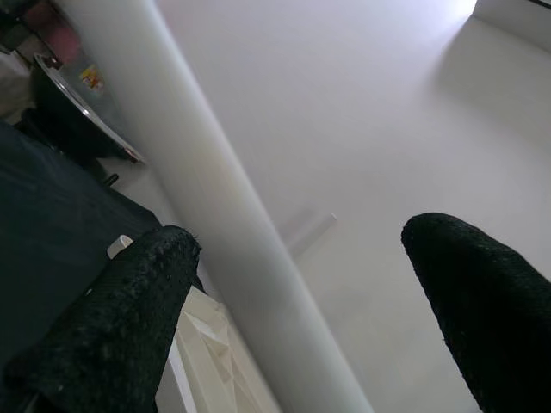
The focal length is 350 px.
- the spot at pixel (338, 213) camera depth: 0.933m
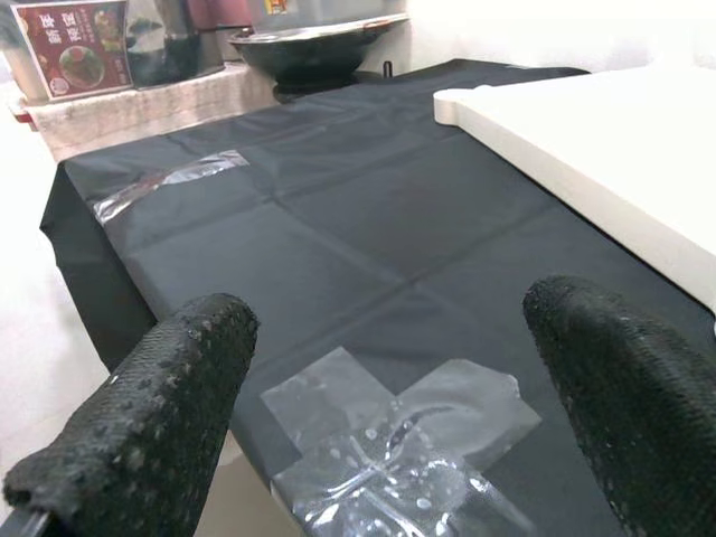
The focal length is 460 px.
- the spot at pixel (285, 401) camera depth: 0.227m
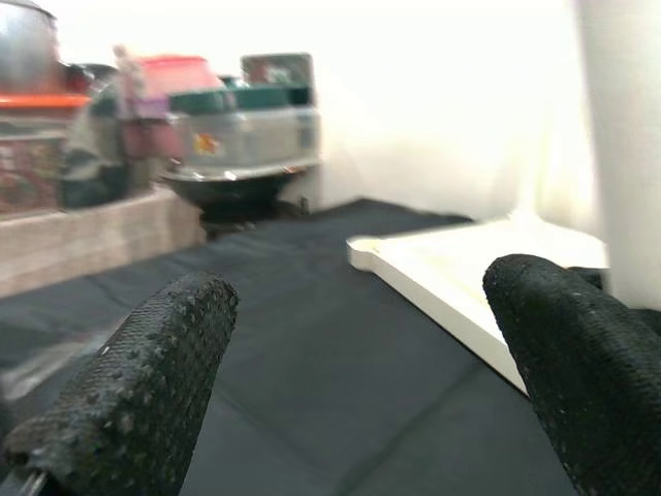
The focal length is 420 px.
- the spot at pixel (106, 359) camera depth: 0.062m
